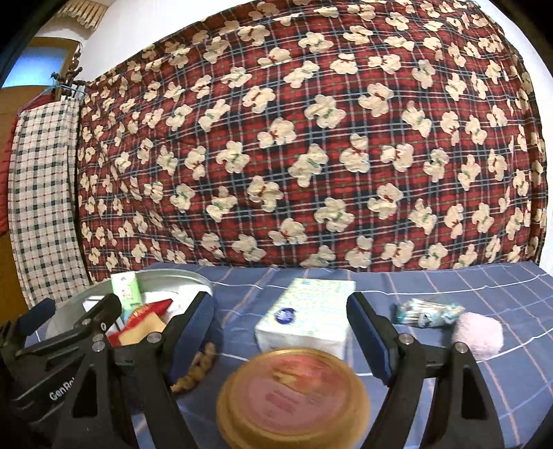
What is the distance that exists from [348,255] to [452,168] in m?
0.318

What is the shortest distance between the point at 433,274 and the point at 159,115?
78.0 cm

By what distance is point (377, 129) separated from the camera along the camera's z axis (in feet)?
1.124

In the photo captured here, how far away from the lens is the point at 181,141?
43.6cm

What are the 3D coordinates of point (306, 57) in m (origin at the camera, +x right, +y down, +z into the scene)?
(0.060, -0.401, 0.341)

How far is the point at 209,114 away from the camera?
0.401 meters

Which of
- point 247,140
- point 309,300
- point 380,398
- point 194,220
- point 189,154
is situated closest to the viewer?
point 380,398

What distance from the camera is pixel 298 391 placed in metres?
0.123

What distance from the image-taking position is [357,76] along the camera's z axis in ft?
1.026

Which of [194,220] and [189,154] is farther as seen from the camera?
[194,220]

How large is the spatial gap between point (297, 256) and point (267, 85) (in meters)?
0.384

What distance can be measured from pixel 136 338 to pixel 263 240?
335 millimetres

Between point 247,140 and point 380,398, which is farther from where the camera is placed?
point 247,140

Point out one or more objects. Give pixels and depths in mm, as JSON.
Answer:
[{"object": "tissue pack", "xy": [306, 316], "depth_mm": 216}, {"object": "basin", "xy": [193, 278], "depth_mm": 315}]

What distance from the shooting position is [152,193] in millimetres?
487

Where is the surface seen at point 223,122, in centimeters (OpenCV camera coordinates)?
(-11.9, -24.9, 39.6)

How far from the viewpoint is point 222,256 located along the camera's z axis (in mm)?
509

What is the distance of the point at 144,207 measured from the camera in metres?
0.527
